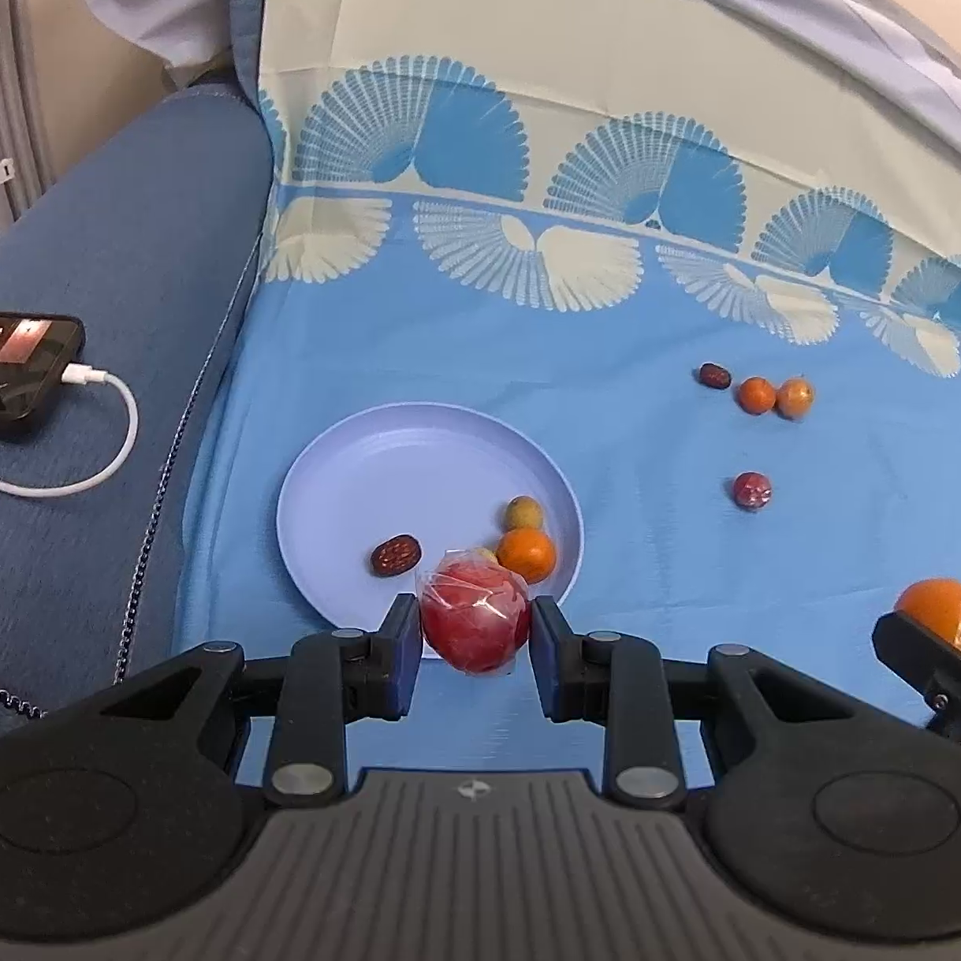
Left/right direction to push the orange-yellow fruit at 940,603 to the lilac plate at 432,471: left.
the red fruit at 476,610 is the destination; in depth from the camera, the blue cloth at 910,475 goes closer
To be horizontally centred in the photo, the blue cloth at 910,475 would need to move left.
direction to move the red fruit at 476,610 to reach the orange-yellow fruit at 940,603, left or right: right
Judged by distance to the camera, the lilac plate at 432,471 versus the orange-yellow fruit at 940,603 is farther.
